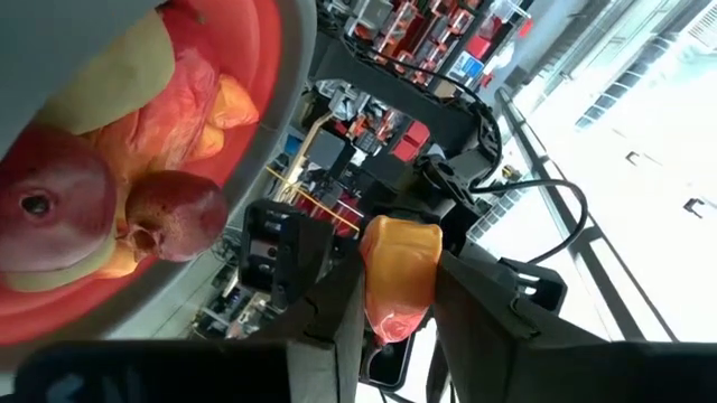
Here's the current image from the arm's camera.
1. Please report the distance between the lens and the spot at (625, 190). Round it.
Somewhere near 2.60 m.
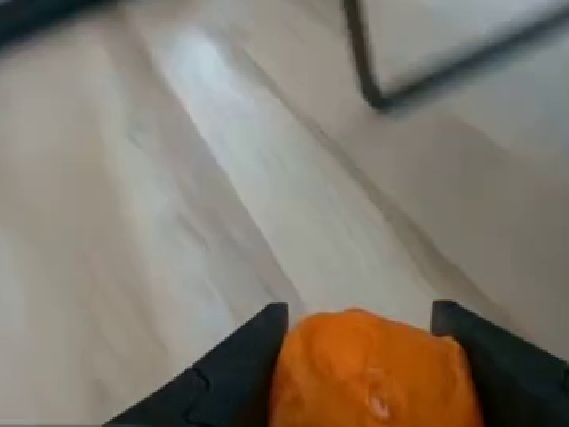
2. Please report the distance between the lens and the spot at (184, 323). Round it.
Somewhere near 0.17 m.
